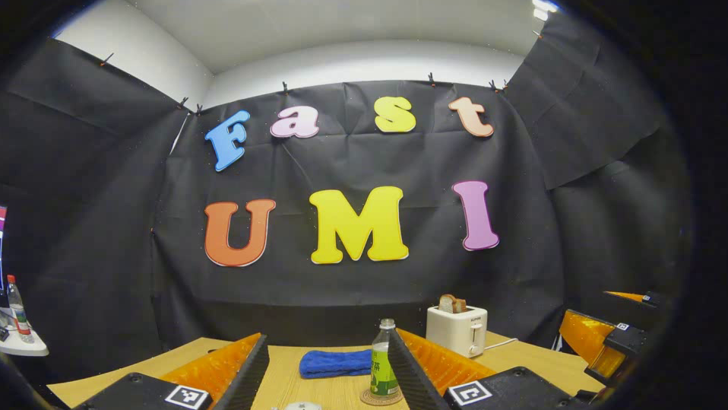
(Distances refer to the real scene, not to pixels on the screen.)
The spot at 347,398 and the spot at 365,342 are 36.5 centimeters apart.
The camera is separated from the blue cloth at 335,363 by 48.7 centimeters.
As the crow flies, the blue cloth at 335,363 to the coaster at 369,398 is 17.9 centimeters.
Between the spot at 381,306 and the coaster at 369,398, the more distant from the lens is the spot at 381,306.
